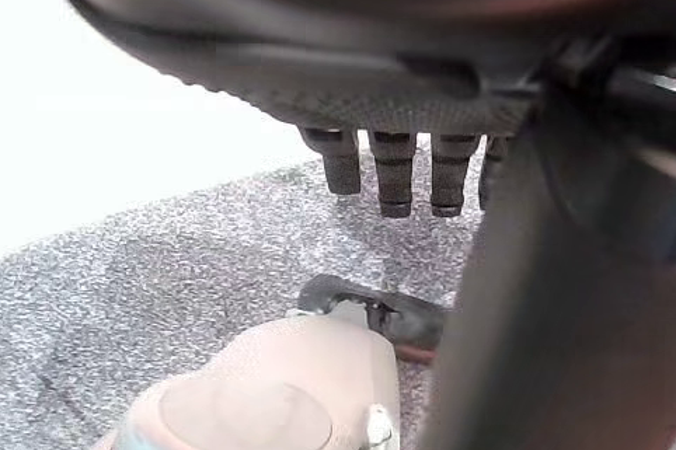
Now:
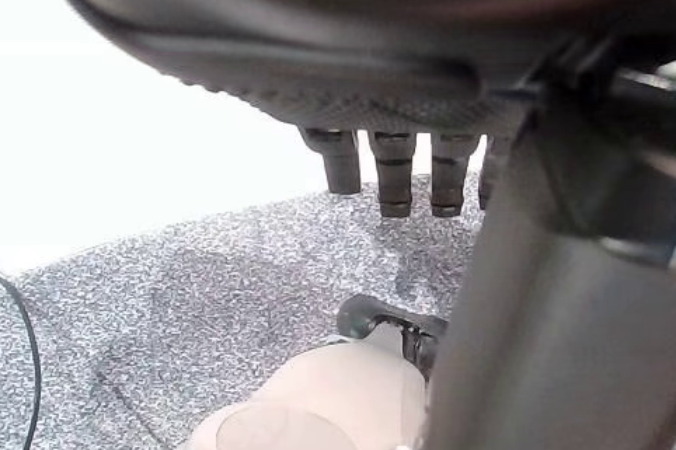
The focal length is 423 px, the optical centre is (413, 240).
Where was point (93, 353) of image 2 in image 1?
[36, 357]
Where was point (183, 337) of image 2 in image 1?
[132, 332]
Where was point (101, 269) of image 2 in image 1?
[38, 267]
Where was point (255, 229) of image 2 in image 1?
[203, 213]
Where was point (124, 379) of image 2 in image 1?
[72, 382]
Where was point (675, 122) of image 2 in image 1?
on the gripper
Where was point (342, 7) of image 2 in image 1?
on the gripper
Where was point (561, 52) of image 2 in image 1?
on the gripper
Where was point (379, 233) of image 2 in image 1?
[336, 210]
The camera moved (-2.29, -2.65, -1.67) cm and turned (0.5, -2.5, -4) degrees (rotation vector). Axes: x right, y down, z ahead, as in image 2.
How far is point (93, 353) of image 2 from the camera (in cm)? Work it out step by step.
Match in image 1: (36, 357)
Lens distortion: small
Corrected for the turn = (36, 357) rotated by (-0.5, 2.5, 4) degrees = (60, 332)
Shift in x = 60 - 93 = -33 px
Pixels from centre = 60 - 413 = -353 px
Depth = (focal length * move right - pixels from centre * move ahead) / shift = (423 * (-2.29) - (-353) * (-1.67)) / (-33) = (-968.67 - 589.51) / (-33) = -1558.18 / (-33) = 47.2 cm
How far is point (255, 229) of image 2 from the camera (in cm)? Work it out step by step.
Match in image 1: (203, 213)
Lens distortion: small
Corrected for the turn = (203, 213) rotated by (-0.5, 2.5, 4) degrees = (228, 204)
Shift in x = 228 - 255 = -27 px
Pixels from centre = 228 - 413 = -185 px
Depth = (focal length * move right - pixels from centre * move ahead) / shift = (423 * (-2.29) - (-185) * (-1.67)) / (-27) = (-968.67 - 308.95) / (-27) = -1277.62 / (-27) = 47.3 cm
